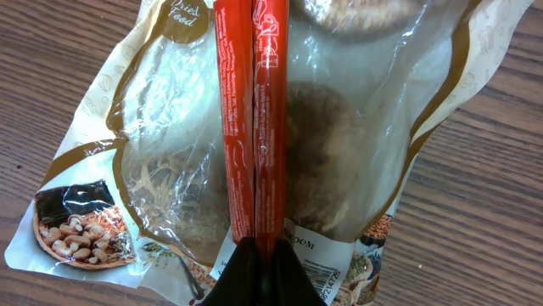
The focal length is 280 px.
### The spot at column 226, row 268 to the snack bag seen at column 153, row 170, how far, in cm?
approx. 4.9 centimetres

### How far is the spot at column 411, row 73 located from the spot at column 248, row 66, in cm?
approx. 5.1 centimetres

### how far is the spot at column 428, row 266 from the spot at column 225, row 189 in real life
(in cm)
approx. 9.3 centimetres

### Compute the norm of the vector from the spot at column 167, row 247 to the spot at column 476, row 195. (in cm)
approx. 12.3 centimetres

